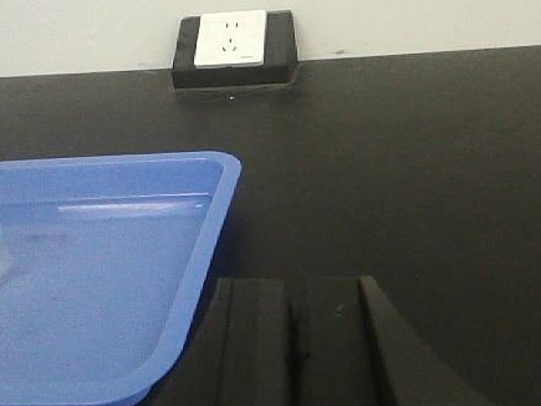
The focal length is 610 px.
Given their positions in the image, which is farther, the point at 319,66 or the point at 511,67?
the point at 319,66

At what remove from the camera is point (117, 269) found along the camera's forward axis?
0.433 m

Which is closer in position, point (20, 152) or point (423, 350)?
point (423, 350)

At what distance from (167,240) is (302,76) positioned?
13.81 inches

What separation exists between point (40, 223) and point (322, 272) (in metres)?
0.235

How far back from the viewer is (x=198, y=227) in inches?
18.34

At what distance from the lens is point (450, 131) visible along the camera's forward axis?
568mm

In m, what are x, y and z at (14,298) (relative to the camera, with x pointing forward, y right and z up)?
(0.420, -0.168, -0.062)

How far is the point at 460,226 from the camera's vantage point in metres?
0.435

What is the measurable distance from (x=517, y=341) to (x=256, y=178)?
258 millimetres

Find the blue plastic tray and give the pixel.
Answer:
(96, 305)

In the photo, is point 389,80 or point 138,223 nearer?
point 138,223

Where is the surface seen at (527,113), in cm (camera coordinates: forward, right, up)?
(58.7, 25.0, 8.6)

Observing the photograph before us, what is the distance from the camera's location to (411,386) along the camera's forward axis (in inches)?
3.33

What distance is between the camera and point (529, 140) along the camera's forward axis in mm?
538

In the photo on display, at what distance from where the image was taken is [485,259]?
0.401 meters

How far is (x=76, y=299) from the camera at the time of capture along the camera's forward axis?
0.411 meters

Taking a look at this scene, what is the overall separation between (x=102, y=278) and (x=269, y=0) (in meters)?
0.494
